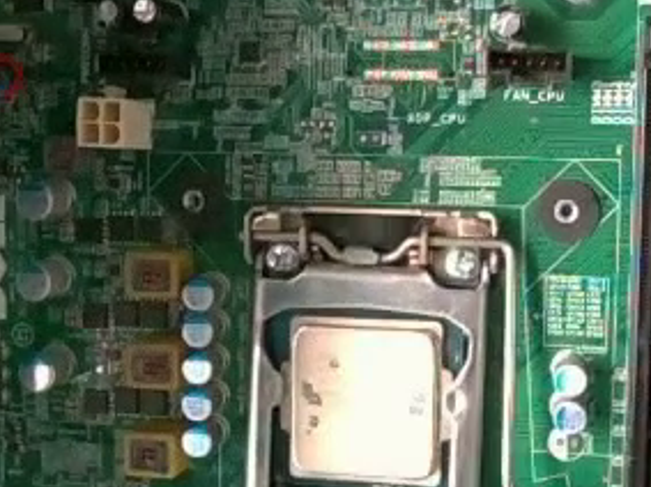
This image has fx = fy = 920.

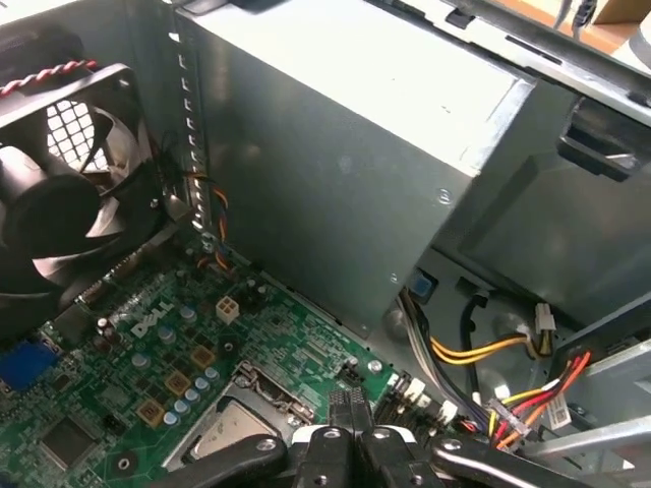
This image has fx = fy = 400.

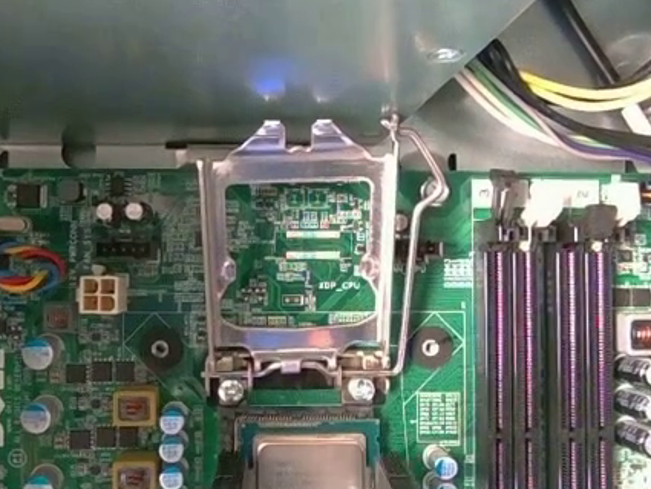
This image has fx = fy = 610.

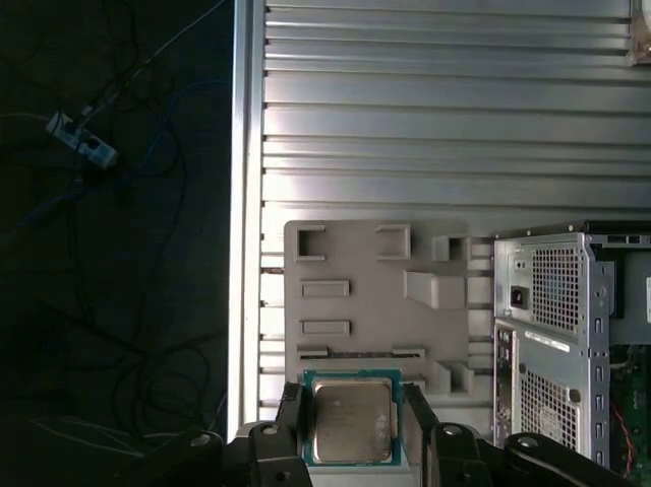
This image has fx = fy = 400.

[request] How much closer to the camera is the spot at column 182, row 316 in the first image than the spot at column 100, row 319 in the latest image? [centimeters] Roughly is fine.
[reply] 112 centimetres.
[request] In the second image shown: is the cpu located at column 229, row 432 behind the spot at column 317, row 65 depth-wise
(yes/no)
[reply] Yes.
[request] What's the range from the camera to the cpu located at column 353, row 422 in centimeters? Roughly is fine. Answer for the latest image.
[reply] 15 centimetres.
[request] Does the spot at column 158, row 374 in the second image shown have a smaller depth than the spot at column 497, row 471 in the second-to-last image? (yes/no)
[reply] No.
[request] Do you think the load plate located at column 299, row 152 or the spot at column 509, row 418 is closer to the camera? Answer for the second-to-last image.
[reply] The load plate located at column 299, row 152.
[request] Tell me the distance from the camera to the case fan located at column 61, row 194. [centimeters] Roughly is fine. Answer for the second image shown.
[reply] 15 centimetres.
